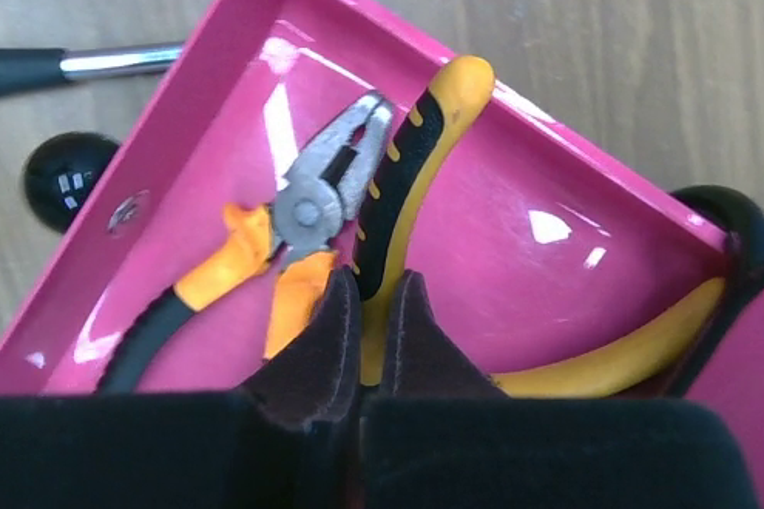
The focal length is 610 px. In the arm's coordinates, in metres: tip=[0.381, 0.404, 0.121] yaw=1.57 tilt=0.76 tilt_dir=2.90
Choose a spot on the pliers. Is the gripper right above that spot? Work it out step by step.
Pliers: pixel (331, 175)
Where the gripper would land: (359, 251)
Gap right in the image ≈ -0.008 m
Gap up in the image ≈ 0.025 m
Image right, in the arm's axes = (cos(yaw), sin(yaw)) = (cos(1.57), sin(1.57)) = (0.001, 1.000)
Image up, in the arm's axes = (-sin(yaw), cos(yaw)) = (-1.000, 0.001)
Move = gap right × image right + gap up × image up = -0.008 × (0.001, 1.000) + 0.025 × (-1.000, 0.001) = (-0.025, -0.008) m
New position = tip + move = (0.381, 0.404) + (-0.025, -0.008) = (0.356, 0.396) m
Distance to move = √((-0.025)² + (-0.008)²) = 0.026 m
Lined up (within 0.02 m)? 0.026 ≥ 0.02, so no
